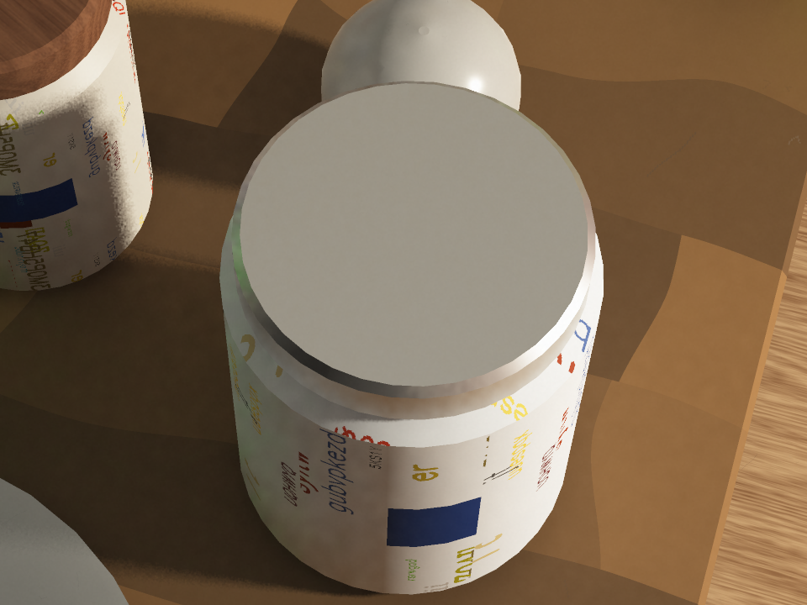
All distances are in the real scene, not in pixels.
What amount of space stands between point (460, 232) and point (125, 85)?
4.69 inches

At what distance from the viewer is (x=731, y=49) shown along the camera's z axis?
0.662 meters

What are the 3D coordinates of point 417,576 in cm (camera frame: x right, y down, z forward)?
(0.4, 7.0, 56.0)

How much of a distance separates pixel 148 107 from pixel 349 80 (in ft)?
0.256

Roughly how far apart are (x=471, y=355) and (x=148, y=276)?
17.0 centimetres

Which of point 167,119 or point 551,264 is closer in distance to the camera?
point 551,264

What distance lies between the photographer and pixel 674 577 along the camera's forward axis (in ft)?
1.910

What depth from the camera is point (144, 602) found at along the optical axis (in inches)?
22.67

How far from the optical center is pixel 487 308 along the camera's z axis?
0.482 meters

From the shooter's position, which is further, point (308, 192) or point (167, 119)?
point (167, 119)

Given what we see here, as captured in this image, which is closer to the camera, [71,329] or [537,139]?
[537,139]

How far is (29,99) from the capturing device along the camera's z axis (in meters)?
0.536

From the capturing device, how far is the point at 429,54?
59.1cm

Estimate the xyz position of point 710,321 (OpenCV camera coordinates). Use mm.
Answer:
(87, 5, 618)

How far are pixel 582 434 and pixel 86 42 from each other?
17.5cm

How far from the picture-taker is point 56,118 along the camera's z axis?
1.779ft

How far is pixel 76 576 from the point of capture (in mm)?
564
